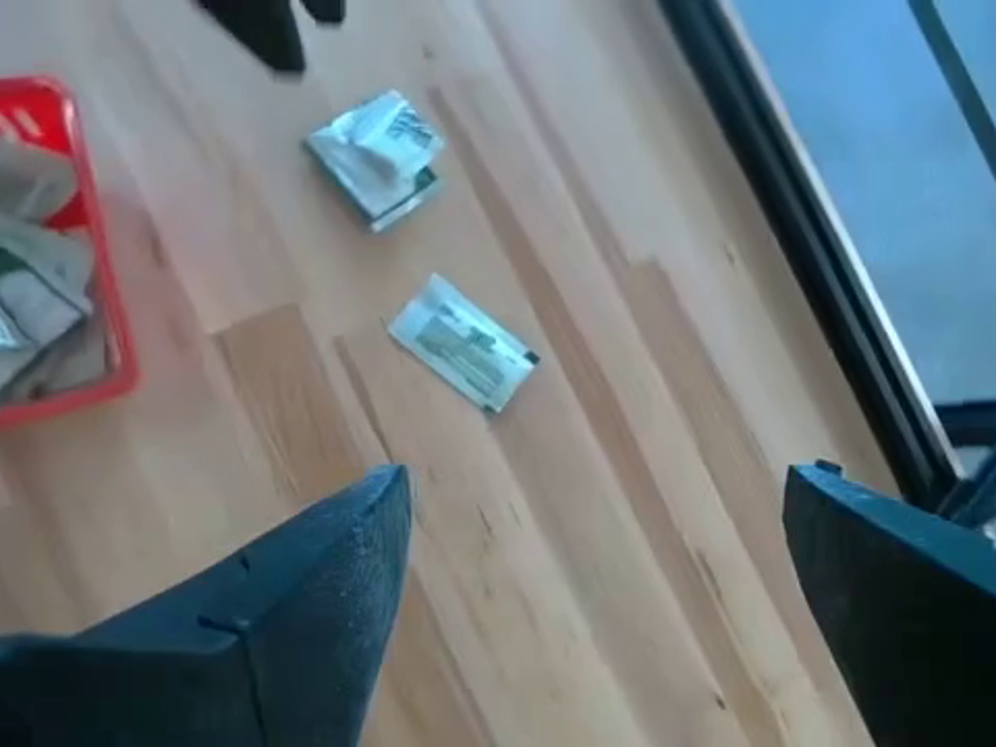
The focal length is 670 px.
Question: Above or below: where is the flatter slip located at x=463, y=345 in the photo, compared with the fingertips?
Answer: Above.

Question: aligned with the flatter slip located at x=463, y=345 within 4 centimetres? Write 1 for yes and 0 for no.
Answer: 0

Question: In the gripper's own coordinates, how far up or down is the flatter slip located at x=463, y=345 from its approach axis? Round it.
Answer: Down 4 centimetres.

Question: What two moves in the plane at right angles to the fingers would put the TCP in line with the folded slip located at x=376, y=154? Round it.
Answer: Left 9 centimetres, up 4 centimetres.

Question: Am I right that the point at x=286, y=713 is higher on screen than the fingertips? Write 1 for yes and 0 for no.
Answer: 0.

